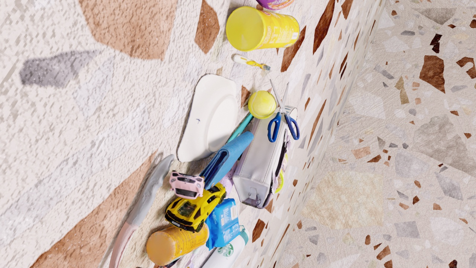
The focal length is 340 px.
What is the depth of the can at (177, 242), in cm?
64.5
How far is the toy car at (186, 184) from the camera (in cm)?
56.3
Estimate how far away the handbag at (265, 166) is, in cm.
82.2
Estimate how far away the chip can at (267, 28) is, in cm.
64.6
